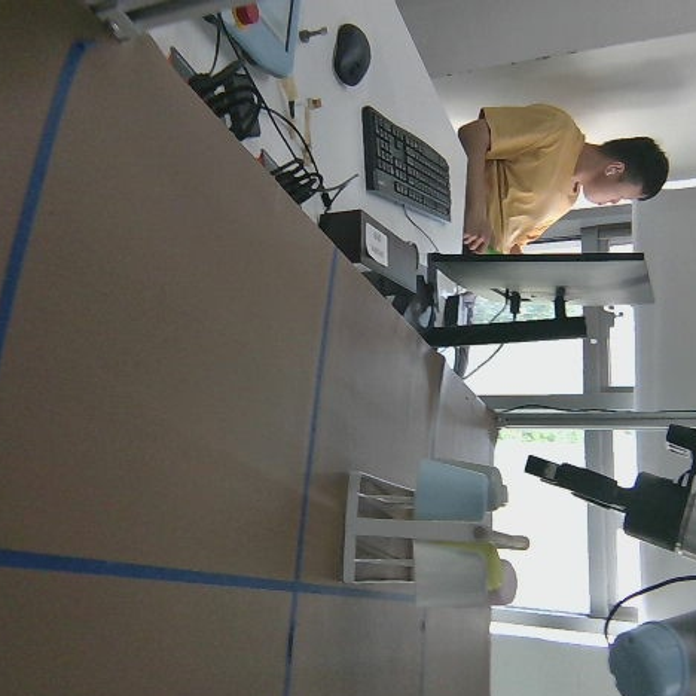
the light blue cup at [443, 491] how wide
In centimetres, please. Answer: ~8.5 cm
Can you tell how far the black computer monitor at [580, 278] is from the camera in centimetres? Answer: ~111.0 cm
